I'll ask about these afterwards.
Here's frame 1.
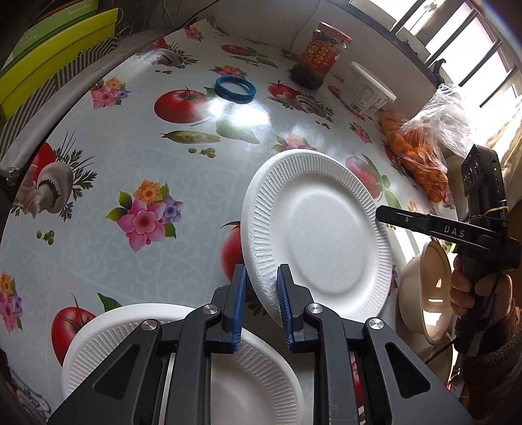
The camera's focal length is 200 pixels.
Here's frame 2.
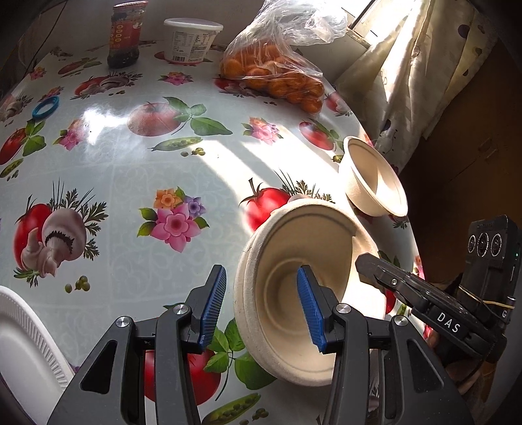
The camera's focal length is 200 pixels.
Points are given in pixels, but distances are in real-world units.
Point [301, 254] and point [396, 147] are 21 inches apart.
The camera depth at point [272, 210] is 8 inches.
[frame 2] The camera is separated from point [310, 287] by 4 inches.
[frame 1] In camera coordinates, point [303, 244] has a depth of 6 inches.
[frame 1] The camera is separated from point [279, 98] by 10 inches.
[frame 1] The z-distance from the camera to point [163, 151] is 6 inches.
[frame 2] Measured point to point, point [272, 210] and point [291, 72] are 10 inches apart.
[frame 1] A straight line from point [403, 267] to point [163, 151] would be 12 inches long.
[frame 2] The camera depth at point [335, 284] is 7 inches.
